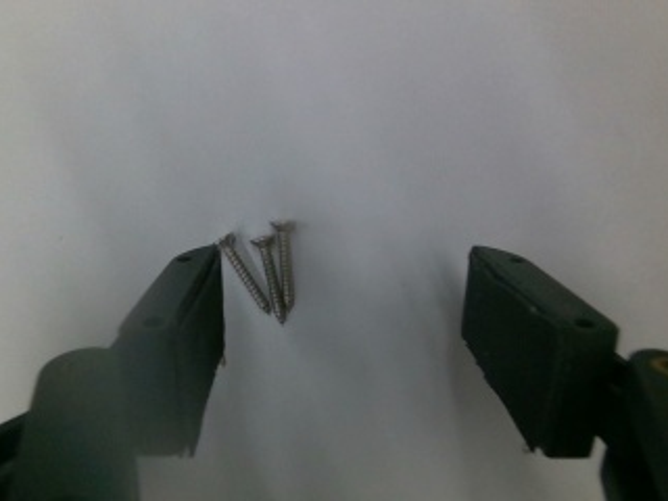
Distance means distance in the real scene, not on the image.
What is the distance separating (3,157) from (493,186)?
13.9cm

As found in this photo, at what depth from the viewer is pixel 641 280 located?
121mm

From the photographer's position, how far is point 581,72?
119mm

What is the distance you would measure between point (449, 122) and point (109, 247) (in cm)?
10.0

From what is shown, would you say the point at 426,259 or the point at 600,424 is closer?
the point at 600,424

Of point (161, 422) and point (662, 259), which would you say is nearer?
point (161, 422)

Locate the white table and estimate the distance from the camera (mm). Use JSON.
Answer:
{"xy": [489, 126], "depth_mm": 120}

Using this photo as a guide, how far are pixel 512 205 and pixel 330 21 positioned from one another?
0.07 metres

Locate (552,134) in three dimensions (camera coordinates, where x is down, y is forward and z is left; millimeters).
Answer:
(-30, 120, -56)

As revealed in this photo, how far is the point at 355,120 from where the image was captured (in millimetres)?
121

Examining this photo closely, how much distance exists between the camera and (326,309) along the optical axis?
12.4 cm

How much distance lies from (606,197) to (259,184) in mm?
90

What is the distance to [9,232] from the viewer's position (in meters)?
0.13

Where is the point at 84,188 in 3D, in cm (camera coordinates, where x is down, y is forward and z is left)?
(-1.8, 12.5, 7.2)

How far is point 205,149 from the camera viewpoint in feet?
0.41

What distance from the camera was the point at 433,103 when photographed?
120 millimetres

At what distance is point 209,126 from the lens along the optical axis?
123mm
